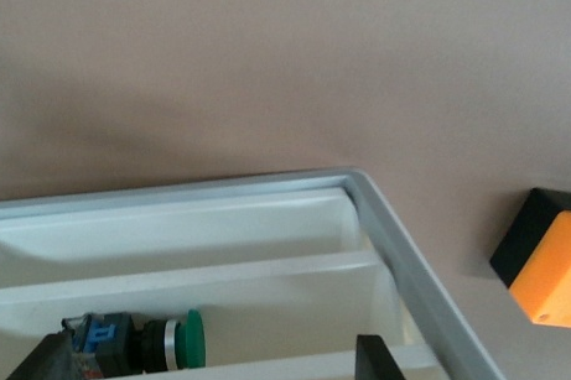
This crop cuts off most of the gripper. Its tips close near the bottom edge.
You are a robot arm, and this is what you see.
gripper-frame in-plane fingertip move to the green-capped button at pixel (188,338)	left 1 inch, then down 1 inch
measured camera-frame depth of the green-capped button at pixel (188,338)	10 inches
